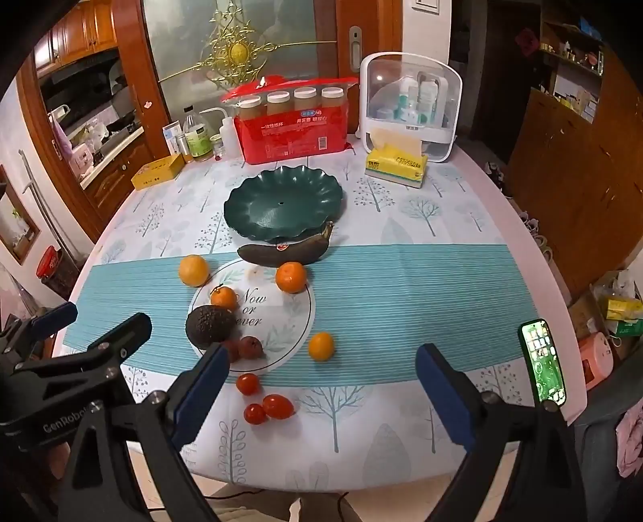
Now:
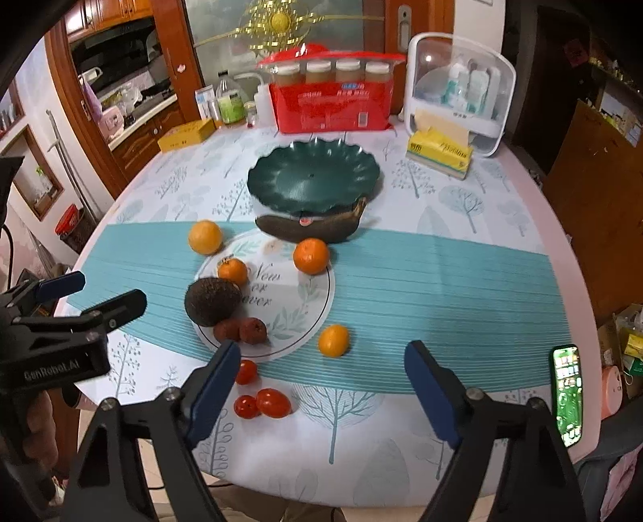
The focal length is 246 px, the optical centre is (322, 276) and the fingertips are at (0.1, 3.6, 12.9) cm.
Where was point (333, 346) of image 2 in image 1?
[321, 351]
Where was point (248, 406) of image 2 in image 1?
[257, 412]
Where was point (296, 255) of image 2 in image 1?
[278, 277]
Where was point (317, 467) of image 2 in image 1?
[326, 458]
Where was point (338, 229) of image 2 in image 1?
[311, 251]
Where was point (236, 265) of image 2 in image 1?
[227, 292]
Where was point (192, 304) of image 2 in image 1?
[193, 332]
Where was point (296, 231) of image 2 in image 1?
[275, 257]
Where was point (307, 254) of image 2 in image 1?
[288, 276]
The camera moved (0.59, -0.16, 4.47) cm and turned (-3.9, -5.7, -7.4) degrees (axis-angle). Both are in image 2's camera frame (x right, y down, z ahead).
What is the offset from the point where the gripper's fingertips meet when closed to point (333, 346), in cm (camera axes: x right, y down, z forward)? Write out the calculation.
In image 1: (321, 351)
Lens distortion: small
Without the rotation = (321, 351) rotated by (3.9, 5.7, 7.4) degrees = (337, 334)
Disparity in y = 334 - 346 = -12 px
Pixels from centre = 334 - 276 = 58 px
Depth = (focal length * move down - pixels from centre * move ahead) / disparity = (246 * (-0.16) - 58 * 4.47) / (-12) = (-39.36 - 259.26) / (-12) = -298.62 / (-12) = 24.9 cm
Right of the camera ~ 1.1 cm
Down from the camera ~ 7.3 cm
Offset = (right, down, depth) - fingertips = (1.1, 7.3, 24.9) - (0.1, 3.6, 12.9) = (1.0, 3.7, 12.0) cm
Would closing now pinch that exact spot? no
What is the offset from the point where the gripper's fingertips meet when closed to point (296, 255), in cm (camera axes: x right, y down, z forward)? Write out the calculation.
In image 1: (278, 277)
Lens distortion: small
Without the rotation = (278, 277) rotated by (3.9, 5.7, 7.4) degrees = (304, 256)
Disparity in x = 304 - 296 = 8 px, too small to triangulate
Estimated depth ~ 30.4 cm
Right of the camera = (x - centre x) * depth / focal length = (296 - 322) * 30.4 / 246 = -3.2 cm
Down from the camera = (y - centre y) * depth / focal length = (255 - 276) * 30.4 / 246 = -2.6 cm
Offset = (right, down, depth) - fingertips = (-3.2, -2.6, 30.4) - (0.1, 3.6, 12.9) = (-3.3, -6.2, 17.5) cm
Would closing now pinch that exact spot? no
